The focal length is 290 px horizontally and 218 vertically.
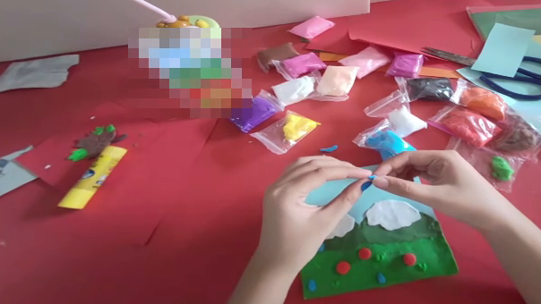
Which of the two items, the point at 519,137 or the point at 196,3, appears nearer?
the point at 519,137

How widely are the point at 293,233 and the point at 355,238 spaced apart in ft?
0.36

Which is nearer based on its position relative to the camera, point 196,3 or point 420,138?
point 420,138

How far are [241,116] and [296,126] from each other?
0.279 ft

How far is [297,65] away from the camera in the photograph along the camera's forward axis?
16.65 inches

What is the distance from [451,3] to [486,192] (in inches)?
18.19

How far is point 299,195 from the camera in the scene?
0.819ft

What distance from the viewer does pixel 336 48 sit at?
0.44 meters

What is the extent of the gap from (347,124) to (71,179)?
1.220 feet

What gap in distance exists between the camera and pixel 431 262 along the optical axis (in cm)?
30.3

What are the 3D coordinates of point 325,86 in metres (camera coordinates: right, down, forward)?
(0.075, -0.124, 0.406)

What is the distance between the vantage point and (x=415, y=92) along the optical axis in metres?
0.35

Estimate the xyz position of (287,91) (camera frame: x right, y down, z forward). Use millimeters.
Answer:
(22, -115, 421)

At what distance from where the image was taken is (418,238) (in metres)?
0.31

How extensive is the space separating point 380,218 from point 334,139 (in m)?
0.13

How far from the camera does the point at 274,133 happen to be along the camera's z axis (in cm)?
39.9

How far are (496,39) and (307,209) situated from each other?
42.9 cm

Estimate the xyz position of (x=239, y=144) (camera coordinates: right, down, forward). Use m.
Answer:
(-0.041, -0.015, 0.424)

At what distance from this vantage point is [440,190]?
0.23 m

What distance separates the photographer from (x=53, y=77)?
57.3 centimetres
